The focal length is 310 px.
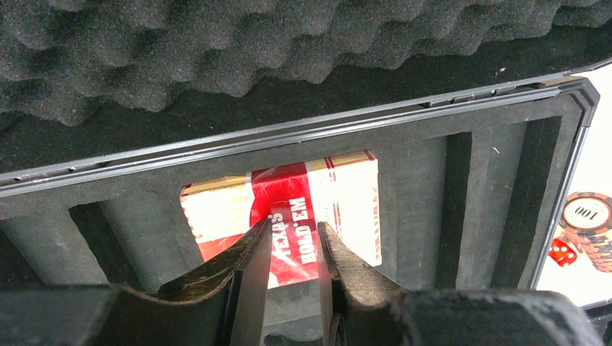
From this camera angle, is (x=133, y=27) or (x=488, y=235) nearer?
(x=133, y=27)

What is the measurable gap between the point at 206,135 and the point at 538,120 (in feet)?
0.584

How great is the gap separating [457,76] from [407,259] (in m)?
0.130

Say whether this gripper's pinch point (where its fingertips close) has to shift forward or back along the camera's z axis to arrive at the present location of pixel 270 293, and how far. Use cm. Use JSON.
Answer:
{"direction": "forward", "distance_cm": 3.3}

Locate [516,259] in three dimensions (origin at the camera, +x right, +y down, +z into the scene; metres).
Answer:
(0.146, 0.060, 0.219)

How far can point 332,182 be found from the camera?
0.460 feet

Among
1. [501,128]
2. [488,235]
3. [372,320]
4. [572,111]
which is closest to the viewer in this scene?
[372,320]

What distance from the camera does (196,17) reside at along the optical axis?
9.3 cm

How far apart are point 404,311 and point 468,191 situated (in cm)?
16.1

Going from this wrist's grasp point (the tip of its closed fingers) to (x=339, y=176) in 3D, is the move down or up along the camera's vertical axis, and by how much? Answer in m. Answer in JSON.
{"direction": "up", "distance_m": 0.023}

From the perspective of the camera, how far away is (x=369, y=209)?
0.490ft

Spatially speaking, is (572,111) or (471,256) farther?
(471,256)

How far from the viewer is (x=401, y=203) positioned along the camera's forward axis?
0.630 ft

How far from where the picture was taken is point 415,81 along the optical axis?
13.5cm

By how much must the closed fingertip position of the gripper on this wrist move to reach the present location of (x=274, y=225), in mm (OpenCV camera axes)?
(-10, 0, 1)

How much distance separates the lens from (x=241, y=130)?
5.08 inches

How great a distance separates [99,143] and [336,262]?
0.106 m

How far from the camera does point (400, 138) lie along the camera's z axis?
0.148 meters

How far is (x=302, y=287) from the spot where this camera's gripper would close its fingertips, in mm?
55

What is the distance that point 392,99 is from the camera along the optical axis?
0.438 ft

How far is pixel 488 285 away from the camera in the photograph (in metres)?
0.244

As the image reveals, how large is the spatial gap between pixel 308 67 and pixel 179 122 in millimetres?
58

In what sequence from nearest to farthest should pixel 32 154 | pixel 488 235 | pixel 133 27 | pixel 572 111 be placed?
pixel 133 27 < pixel 32 154 < pixel 572 111 < pixel 488 235

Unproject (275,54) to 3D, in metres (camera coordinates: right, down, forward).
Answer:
(-0.013, -0.043, 0.112)

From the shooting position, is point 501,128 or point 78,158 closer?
point 78,158

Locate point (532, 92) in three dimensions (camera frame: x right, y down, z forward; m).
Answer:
(0.108, -0.039, 0.149)

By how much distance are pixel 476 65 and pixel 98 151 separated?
0.540ft
